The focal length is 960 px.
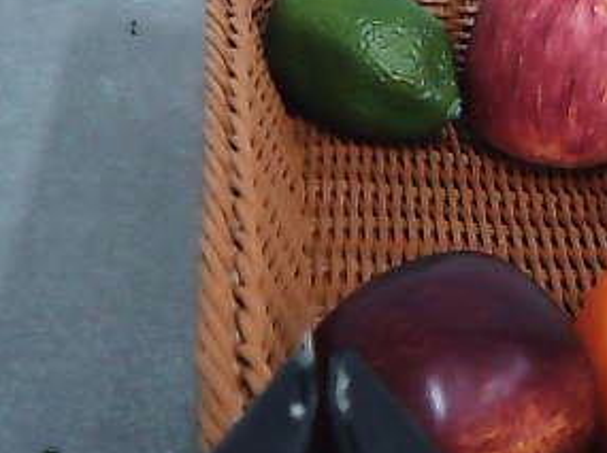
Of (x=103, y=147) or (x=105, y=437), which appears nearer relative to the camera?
(x=105, y=437)

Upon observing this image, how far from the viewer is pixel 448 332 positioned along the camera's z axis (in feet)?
0.68

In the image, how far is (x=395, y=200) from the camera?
347 mm

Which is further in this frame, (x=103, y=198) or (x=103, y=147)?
(x=103, y=147)

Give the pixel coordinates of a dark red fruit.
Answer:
(463,375)

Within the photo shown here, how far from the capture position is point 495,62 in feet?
1.13

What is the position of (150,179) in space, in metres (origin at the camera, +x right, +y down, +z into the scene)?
(-0.057, -0.018, 0.360)

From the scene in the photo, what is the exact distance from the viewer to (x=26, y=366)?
282 millimetres

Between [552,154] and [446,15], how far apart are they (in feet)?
0.30

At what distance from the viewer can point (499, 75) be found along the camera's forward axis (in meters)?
0.34

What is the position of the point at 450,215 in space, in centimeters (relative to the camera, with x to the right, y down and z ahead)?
(5.2, -0.4, 34.4)

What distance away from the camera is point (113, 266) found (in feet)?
1.05

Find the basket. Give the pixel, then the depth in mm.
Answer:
(228, 194), 246 mm

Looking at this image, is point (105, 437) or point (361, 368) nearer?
point (361, 368)

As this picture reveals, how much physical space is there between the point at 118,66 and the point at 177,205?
0.11m

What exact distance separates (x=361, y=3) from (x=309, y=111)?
0.05m

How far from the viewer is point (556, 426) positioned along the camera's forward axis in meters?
0.21

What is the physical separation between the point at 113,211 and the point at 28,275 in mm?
43

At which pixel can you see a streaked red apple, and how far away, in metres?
[561,66], 0.331 metres

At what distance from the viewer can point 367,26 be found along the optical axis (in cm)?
34.7
